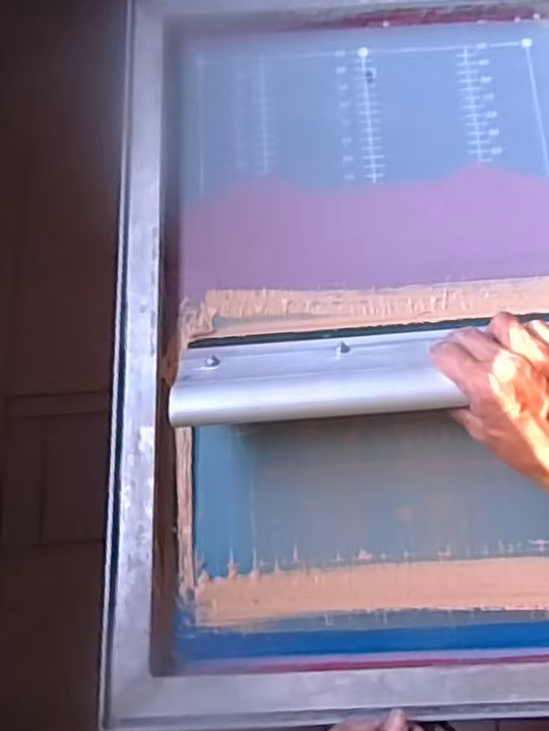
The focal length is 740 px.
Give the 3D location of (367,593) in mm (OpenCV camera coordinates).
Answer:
(72, 174, 559)

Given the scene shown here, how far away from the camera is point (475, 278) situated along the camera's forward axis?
0.643 meters

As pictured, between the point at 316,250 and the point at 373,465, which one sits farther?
the point at 316,250

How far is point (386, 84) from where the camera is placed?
71.4 centimetres

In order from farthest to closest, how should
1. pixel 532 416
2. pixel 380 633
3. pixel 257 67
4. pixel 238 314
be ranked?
pixel 257 67 > pixel 238 314 > pixel 380 633 > pixel 532 416

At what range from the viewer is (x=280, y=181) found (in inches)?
27.16

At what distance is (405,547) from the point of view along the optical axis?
569mm

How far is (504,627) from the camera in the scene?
547mm

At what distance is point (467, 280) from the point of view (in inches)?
25.30

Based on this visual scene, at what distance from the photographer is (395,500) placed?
0.580 m

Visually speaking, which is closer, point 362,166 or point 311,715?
point 311,715

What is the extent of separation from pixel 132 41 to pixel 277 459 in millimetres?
425

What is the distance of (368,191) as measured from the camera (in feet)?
2.232

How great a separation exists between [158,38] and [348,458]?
443 mm

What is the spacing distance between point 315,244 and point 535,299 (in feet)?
0.645

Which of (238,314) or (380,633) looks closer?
(380,633)

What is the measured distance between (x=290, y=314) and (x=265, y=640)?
0.267 meters

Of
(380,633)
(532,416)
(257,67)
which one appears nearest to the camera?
(532,416)

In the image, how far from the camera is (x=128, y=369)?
60.6cm

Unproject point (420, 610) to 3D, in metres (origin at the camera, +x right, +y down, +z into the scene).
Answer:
(0.111, 0.186, 0.552)

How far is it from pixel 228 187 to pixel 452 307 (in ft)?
0.763

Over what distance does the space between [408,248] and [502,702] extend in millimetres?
374

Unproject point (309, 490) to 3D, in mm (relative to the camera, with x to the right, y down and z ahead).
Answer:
(29, 99, 582)
